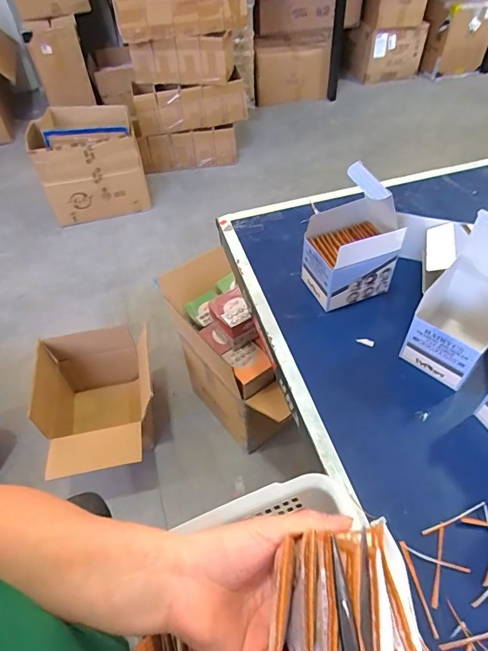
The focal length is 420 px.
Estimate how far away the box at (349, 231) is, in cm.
55.5
